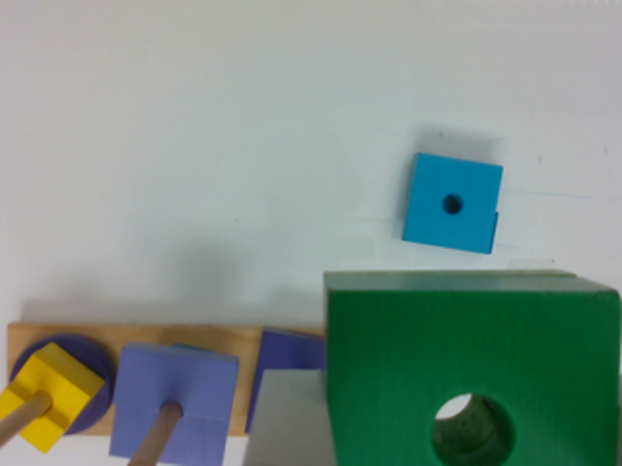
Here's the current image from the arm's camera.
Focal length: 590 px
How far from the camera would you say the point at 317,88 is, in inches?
19 inches

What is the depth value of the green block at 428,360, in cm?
11 centimetres

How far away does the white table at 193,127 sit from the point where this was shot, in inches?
19 inches

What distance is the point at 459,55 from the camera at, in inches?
19 inches

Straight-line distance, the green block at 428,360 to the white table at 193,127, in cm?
41 centimetres

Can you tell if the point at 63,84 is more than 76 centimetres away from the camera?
no

